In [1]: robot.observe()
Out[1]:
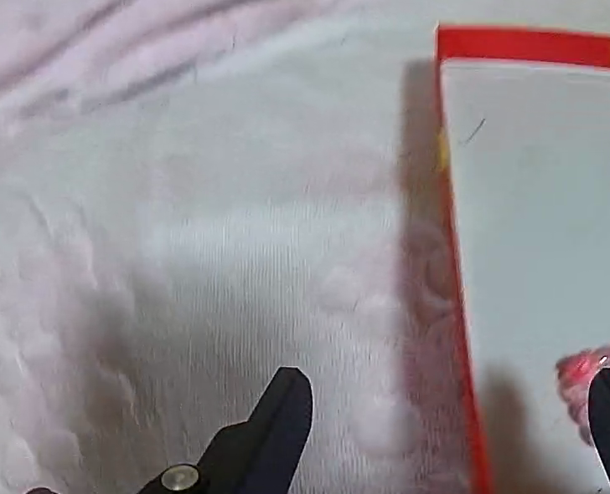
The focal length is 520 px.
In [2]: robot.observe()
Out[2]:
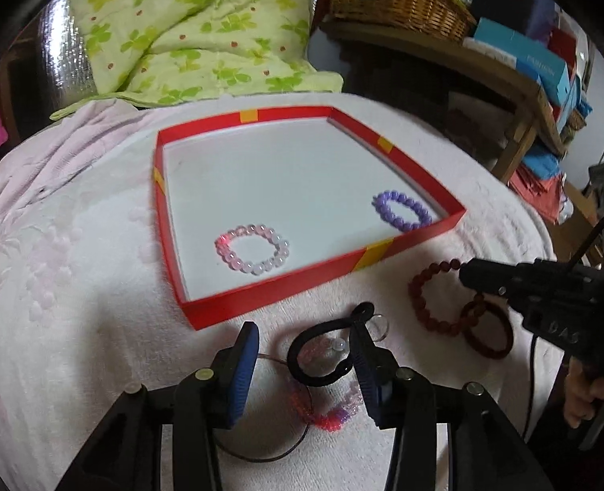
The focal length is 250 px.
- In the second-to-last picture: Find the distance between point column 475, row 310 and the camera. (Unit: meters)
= 0.169
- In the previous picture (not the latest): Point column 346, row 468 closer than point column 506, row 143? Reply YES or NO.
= YES
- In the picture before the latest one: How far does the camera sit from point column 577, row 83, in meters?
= 0.254
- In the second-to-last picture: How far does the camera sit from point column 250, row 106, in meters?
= 0.299
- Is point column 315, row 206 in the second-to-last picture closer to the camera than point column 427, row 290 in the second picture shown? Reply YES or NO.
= NO
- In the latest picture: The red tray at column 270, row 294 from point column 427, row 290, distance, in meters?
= 0.121
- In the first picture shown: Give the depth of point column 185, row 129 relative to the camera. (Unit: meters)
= 0.292
